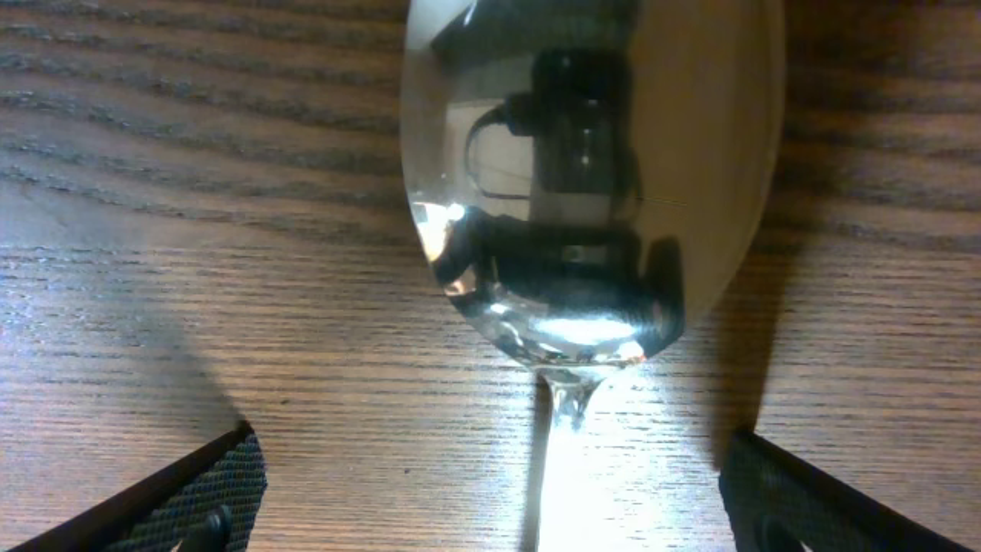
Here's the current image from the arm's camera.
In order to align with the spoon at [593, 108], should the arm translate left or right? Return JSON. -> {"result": "right"}
